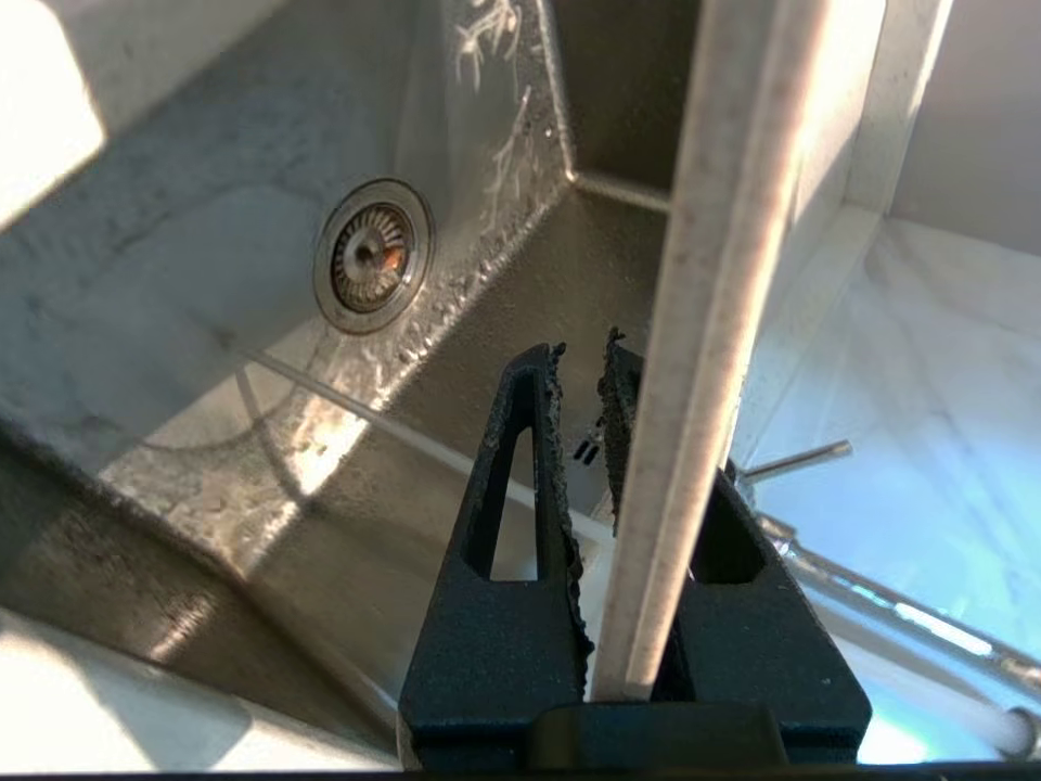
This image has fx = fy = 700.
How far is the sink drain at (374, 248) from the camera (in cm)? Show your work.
Actual span ≈ 11.3 cm
Endpoints: (351, 331), (394, 181)
Span in pixels = √((394 − 351)² + (331 − 181)²) = 156 px
Depth = focal length × actual span / span in pixels = 700 × 11.3 / 156 = 50.7 cm
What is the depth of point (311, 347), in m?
0.493
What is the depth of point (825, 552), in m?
0.557
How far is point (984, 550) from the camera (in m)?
0.537
